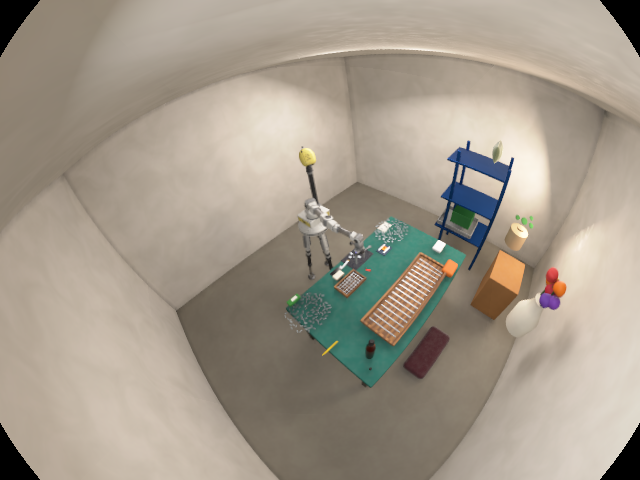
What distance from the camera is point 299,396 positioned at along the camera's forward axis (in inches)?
74.52

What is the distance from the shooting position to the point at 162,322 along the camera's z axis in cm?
209.6

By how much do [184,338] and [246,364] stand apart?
1.012 m

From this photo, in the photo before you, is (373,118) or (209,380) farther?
(373,118)

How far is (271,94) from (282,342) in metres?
3.110

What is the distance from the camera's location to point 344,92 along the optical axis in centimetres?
319.1

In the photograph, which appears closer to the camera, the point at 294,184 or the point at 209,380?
the point at 209,380

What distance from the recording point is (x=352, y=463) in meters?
1.304

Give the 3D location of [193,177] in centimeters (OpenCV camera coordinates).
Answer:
(-152.0, -75.1, 230.0)

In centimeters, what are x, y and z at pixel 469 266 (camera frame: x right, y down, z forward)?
(205.0, 36.3, 255.7)

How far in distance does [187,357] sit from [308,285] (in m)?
1.842

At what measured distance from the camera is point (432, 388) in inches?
67.01

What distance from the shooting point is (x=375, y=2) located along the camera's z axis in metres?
0.230

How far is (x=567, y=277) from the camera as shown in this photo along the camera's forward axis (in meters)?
1.142

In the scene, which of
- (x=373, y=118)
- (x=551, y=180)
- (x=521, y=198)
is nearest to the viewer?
(x=551, y=180)

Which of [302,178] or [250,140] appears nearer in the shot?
[250,140]

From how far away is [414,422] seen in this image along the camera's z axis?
58.90 inches

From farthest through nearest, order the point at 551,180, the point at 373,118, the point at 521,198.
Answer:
the point at 373,118, the point at 521,198, the point at 551,180

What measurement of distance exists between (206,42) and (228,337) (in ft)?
9.495

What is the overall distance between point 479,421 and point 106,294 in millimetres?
3614

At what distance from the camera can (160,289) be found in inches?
99.81

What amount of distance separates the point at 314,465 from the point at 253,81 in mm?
4266

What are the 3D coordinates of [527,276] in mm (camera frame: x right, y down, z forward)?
(3090, 544, 2251)
